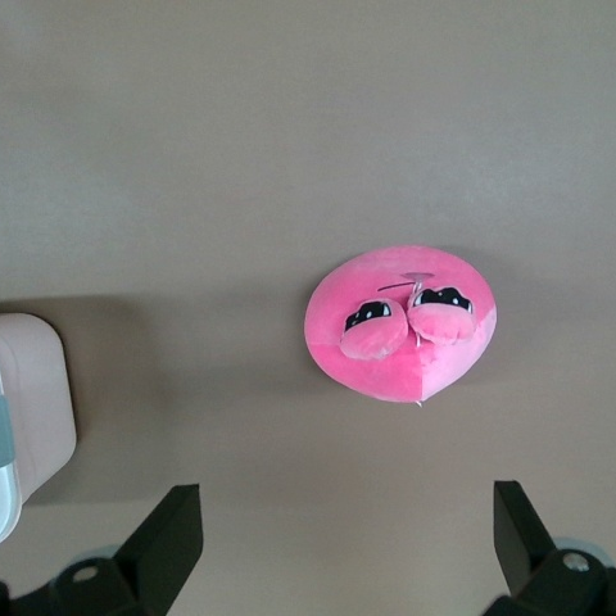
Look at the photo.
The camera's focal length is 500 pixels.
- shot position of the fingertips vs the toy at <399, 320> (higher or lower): lower
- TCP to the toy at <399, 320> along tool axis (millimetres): 231
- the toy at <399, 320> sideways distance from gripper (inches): right by 1
